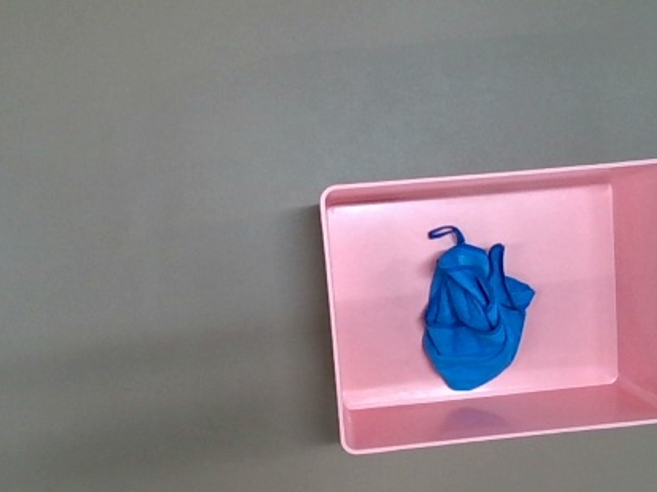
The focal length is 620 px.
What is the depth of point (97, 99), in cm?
60.4
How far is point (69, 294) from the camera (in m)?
0.63
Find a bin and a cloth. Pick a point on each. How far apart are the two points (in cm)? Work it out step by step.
Bin: pixel (505, 426), depth ~ 58.7 cm
Cloth: pixel (473, 319), depth ~ 61.1 cm
Difference across the image ~ 10.4 cm
Depth difference = 61.1 - 58.7 = 2.4 cm
Straight-line distance = sqrt(difference across the image**2 + depth difference**2) = sqrt(10.4**2 + 2.4**2) = 10.7 cm
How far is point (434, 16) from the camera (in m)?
0.61
